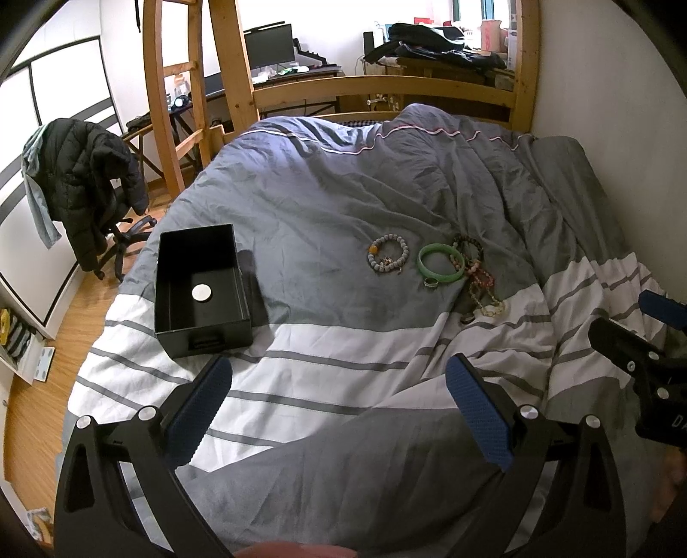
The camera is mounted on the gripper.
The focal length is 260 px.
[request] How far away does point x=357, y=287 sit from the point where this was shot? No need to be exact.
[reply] 36 cm
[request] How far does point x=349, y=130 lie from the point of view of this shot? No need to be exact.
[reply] 70 cm
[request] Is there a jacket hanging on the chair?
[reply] Yes, a dark puffy jacket is hanging on it.
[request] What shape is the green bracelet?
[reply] It is a round ring.
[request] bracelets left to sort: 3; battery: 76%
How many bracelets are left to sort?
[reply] 3 bracelets
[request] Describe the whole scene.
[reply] A bed with a grey and white duvet fills most of the view, with a black open box and several bracelets lying on it. Black gripper parts with blue pads reach in from the bottom. Behind the bed are a wooden frame and a cluttered desk area, and a dark jacket hangs over a chair on the left.
